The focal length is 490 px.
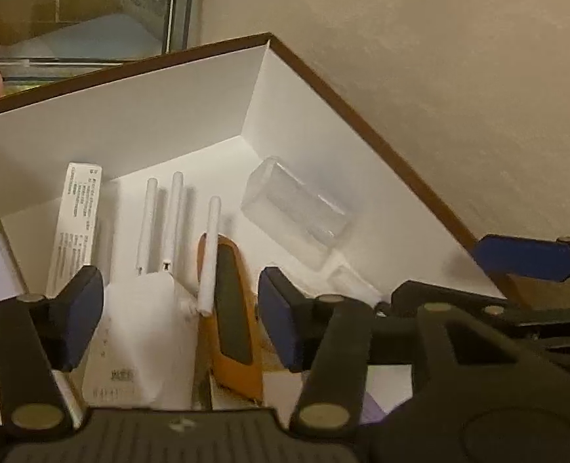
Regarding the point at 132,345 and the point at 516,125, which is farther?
the point at 516,125

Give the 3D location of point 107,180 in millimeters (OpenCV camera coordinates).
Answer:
(-145, -41, 382)

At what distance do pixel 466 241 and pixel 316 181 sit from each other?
14.4 cm

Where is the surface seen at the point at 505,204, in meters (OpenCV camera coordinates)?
(0.170, -0.015, 0.348)

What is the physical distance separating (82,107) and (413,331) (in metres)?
0.280

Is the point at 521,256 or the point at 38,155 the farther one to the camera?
the point at 38,155

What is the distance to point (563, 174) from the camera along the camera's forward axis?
304mm

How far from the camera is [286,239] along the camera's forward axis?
16.09 inches

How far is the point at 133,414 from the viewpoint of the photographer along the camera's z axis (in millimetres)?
63

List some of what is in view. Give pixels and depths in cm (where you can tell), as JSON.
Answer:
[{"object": "white carton", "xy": [74, 223], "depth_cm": 31.0}, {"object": "clear plastic case", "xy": [294, 210]}]

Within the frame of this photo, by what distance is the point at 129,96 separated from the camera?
32.4 cm

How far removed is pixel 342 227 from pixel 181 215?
5.20 inches

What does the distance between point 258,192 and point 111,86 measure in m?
0.167

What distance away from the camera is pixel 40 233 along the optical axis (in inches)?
13.25

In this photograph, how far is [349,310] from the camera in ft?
0.345

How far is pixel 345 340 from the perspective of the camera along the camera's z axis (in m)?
0.091

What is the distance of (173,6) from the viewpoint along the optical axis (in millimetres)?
416

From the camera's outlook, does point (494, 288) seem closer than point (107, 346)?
No
